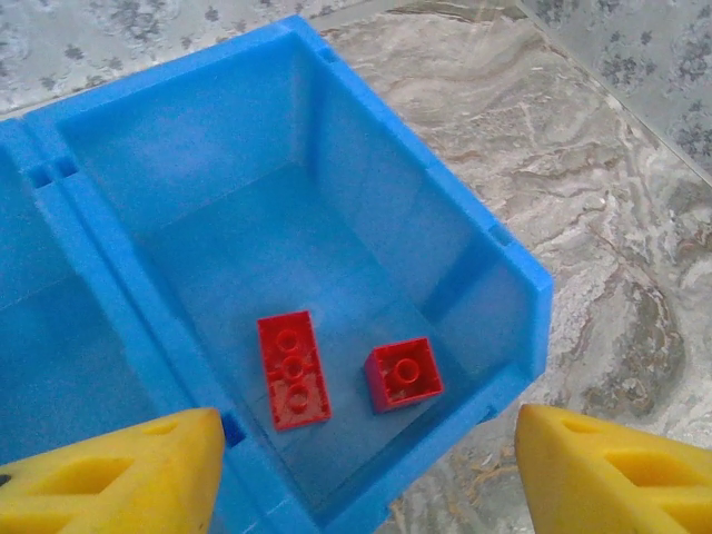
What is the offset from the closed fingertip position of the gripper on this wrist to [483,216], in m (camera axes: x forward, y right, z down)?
(0.113, 0.056, -0.059)

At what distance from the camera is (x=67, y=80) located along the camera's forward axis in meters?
0.352

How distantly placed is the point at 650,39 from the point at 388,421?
1.565 feet

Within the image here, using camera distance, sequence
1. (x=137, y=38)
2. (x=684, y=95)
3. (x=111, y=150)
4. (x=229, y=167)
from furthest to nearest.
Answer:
1. (x=684, y=95)
2. (x=137, y=38)
3. (x=229, y=167)
4. (x=111, y=150)

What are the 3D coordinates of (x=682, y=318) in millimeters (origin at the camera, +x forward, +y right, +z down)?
(328, 244, 39)

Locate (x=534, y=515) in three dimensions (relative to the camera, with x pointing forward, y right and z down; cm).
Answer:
(8.5, 3.4, 4.9)

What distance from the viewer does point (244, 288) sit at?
0.289 meters

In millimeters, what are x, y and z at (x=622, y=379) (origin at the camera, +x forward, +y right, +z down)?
(301, 182, 78)

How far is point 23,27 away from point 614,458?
1.379 ft

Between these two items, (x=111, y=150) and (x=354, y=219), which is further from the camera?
(x=354, y=219)

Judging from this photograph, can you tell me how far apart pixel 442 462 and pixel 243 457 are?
15.4 cm

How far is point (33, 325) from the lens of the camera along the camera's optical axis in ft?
0.854

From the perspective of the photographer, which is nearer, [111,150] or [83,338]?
[111,150]

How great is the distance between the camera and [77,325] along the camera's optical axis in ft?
0.864

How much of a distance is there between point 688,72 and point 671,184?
0.142m

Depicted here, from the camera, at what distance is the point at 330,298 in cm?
29.4

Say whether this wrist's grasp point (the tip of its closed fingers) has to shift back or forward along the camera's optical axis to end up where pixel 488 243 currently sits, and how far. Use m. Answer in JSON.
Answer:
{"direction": "forward", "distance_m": 0.112}

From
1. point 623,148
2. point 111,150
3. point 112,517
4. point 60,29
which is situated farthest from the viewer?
point 623,148

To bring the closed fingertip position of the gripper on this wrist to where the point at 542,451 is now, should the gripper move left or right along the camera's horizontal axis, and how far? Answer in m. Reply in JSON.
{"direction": "right", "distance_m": 0.032}

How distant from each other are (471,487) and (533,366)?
90mm

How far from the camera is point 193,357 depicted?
0.161 meters

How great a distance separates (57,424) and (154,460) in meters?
0.228

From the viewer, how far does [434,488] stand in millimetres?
256

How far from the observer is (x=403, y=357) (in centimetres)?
25.1

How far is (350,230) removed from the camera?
31.7 centimetres

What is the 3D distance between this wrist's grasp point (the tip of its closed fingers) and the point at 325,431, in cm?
17.8
